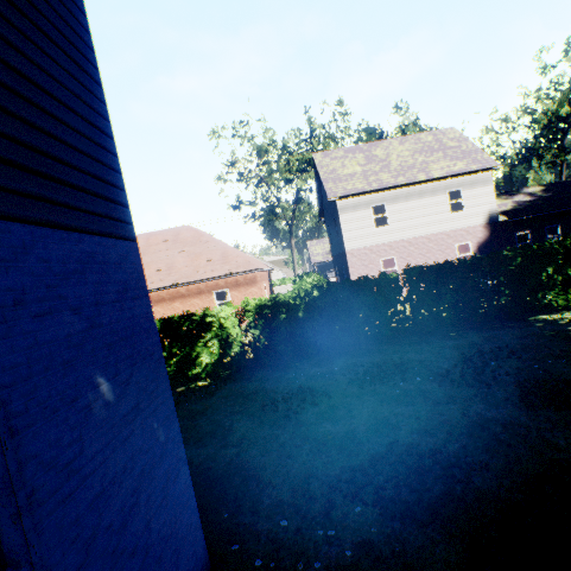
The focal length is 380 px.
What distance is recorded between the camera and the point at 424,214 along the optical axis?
953 inches

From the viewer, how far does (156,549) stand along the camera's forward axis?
9.92ft

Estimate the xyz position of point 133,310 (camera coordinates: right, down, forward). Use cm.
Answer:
(-135, 23, 351)

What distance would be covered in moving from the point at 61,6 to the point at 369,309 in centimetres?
1036

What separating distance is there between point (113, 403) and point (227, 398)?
7370 mm

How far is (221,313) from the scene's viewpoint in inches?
464

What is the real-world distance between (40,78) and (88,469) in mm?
2683

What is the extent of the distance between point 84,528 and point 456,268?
12402 millimetres

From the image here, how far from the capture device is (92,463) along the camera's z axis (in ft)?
8.11

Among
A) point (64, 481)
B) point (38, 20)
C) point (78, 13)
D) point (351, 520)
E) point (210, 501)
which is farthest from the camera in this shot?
point (210, 501)

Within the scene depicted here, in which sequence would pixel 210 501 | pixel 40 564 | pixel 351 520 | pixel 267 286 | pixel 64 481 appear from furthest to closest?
pixel 267 286 > pixel 210 501 > pixel 351 520 > pixel 64 481 > pixel 40 564

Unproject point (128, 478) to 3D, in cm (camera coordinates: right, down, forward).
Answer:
(-115, 143, 285)

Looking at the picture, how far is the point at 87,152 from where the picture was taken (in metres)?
3.27

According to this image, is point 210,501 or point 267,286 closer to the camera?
point 210,501

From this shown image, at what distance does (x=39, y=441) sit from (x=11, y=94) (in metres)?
2.07

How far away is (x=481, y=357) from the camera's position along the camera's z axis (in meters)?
8.85

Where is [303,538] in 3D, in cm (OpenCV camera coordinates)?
(21, 281, 416)

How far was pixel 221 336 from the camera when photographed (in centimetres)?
1211

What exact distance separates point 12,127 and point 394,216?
2382cm

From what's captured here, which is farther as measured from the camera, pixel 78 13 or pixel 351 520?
pixel 351 520

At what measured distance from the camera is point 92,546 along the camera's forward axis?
7.57 feet

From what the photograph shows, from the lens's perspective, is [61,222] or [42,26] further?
[42,26]

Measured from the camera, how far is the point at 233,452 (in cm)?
667
